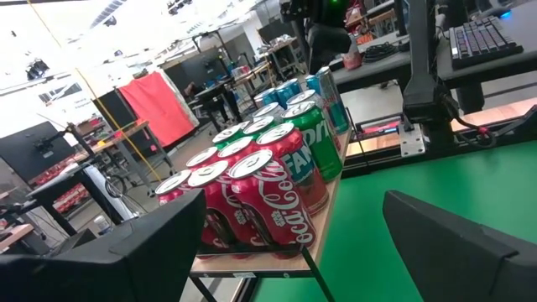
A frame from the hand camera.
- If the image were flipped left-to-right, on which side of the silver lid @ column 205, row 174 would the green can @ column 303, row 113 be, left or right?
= left
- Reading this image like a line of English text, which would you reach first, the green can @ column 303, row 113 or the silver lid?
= the silver lid
